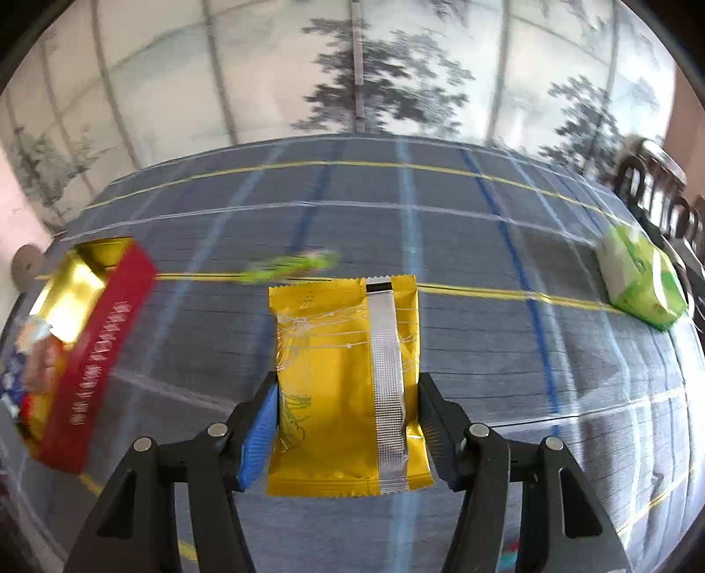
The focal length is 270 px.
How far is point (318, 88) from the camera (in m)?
0.66
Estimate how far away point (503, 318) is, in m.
0.18
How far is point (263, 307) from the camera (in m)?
0.20
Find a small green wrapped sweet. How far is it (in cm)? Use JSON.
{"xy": [290, 264], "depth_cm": 20.4}
